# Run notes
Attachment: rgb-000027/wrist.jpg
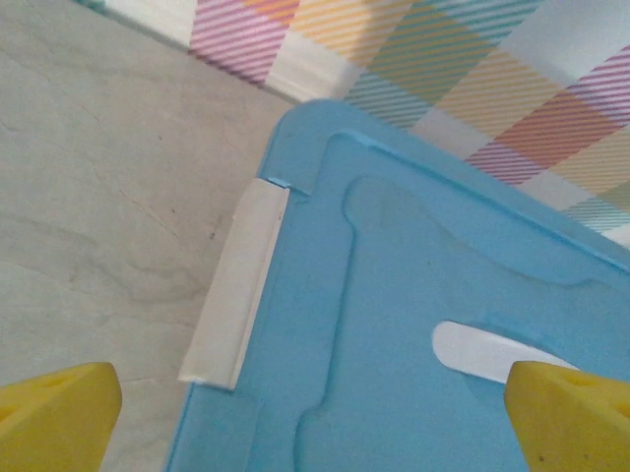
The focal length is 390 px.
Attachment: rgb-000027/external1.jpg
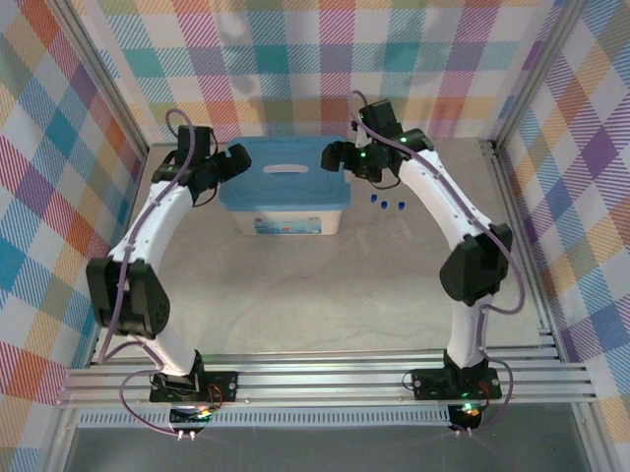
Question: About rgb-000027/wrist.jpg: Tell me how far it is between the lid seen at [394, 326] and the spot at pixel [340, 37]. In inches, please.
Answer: 11.8 inches.

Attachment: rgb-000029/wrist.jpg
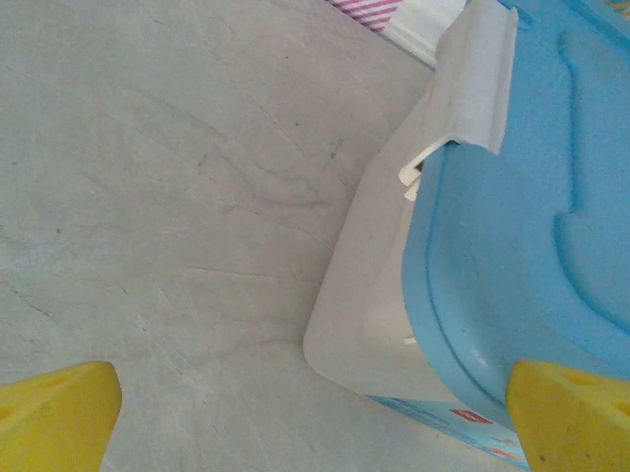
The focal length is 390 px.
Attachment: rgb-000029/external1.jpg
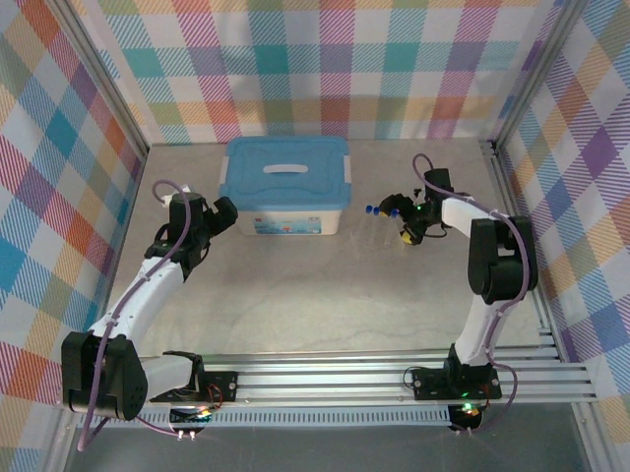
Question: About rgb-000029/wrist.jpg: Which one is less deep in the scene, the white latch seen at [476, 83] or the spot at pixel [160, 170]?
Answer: The white latch seen at [476, 83].

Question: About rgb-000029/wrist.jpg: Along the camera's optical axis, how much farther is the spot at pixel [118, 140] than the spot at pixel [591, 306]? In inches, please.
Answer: 5.9 inches.

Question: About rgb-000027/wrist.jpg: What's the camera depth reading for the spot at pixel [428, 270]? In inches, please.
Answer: 8.2 inches.

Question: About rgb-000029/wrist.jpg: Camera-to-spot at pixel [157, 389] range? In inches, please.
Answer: 8.7 inches.

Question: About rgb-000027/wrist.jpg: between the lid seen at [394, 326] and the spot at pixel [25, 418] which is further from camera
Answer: The lid seen at [394, 326].

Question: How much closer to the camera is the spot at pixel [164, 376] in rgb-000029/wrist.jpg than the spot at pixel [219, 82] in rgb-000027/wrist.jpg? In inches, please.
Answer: 7.4 inches.

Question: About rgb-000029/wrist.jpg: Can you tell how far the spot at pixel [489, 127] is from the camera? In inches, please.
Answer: 5.1 inches.

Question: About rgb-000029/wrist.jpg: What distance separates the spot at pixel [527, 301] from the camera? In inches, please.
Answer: 4.2 inches.

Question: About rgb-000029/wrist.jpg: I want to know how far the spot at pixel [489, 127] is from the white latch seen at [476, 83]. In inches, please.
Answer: 0.9 inches.

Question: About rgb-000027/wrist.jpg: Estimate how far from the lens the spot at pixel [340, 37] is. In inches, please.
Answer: 14.6 inches.

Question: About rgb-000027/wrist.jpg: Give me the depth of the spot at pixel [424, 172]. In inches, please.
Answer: 9.1 inches.

